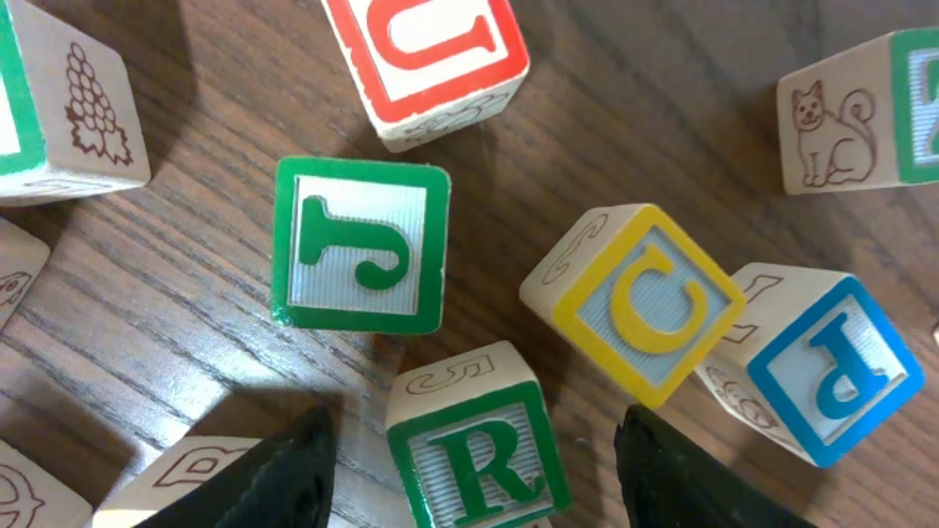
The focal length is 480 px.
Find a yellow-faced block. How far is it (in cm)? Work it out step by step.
Position in the image: (627, 288)
Edge pixels: (584, 352), (688, 236)
Size in the image = √((688 - 584)² + (352 - 236)²) = 156 px
True size ≈ 2.9 cm
Depth = focal length × true size / size in the image = 480 × 2.9 / 156 = 8.9 cm
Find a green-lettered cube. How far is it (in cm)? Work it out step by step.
Position in the image: (471, 434)
Edge pixels: (400, 469), (550, 422)
Size in the image = √((550 - 400)² + (469 - 422)²) = 157 px
True size ≈ 2.9 cm
Depth = focal length × true size / size in the image = 480 × 2.9 / 157 = 8.9 cm
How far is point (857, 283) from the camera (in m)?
0.09
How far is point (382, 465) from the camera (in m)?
0.12
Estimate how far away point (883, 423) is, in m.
0.13
